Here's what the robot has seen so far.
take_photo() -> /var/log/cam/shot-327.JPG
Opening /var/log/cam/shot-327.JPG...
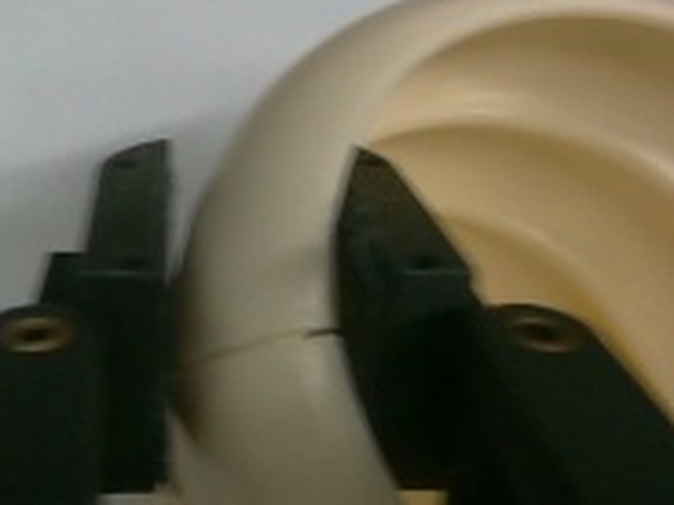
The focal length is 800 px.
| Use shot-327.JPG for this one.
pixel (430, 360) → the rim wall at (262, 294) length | 1.8 centimetres. |
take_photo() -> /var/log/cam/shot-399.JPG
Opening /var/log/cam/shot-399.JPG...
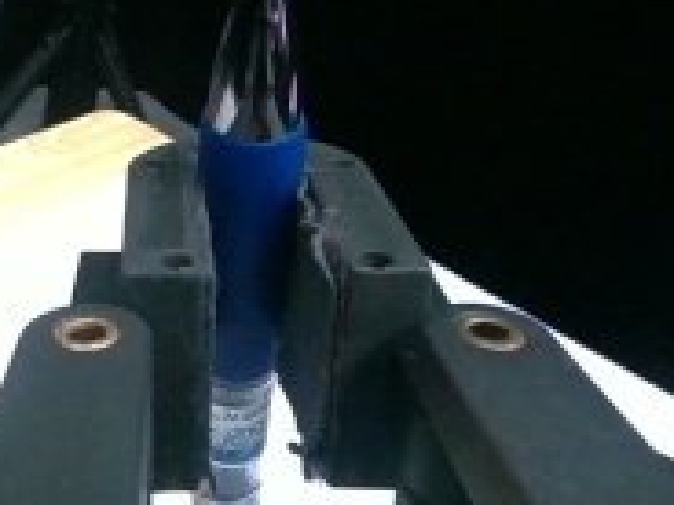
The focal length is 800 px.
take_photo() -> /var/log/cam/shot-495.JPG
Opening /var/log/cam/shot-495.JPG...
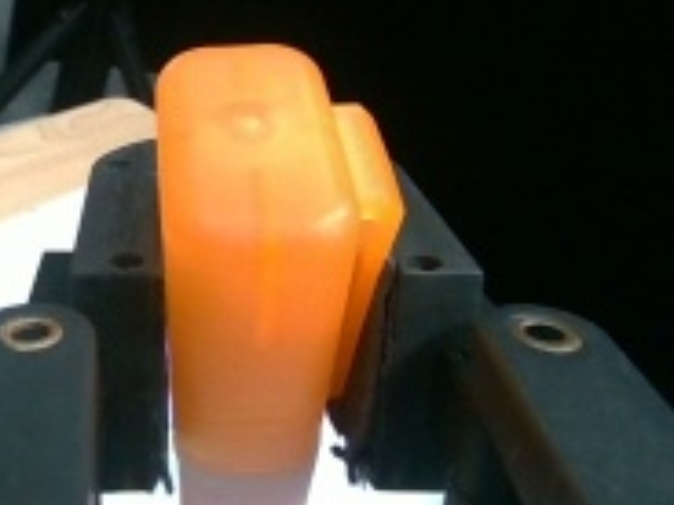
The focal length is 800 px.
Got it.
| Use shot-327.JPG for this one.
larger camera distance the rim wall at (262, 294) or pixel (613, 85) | Pixel (613, 85). |
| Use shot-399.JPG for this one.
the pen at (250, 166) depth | 8.9 centimetres. |
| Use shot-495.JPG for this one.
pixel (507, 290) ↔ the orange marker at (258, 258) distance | 122.0 centimetres. |
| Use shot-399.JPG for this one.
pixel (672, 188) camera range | 112.1 centimetres. |
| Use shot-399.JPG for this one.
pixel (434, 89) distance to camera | 121.8 centimetres. |
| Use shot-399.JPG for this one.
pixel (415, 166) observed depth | 127.3 centimetres. |
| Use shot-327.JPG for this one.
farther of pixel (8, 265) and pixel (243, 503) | Pixel (8, 265). |
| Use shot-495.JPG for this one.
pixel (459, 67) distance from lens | 119.3 centimetres. |
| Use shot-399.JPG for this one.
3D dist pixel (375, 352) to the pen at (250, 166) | 2.5 centimetres. |
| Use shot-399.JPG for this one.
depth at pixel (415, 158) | 127.0 centimetres. |
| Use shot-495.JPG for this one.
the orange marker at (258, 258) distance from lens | 7.4 centimetres. |
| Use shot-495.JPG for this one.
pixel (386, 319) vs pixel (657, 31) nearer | Pixel (386, 319). |
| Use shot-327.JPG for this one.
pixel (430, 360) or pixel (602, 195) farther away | Pixel (602, 195). |
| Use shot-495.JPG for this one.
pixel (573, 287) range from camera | 121.9 centimetres. |
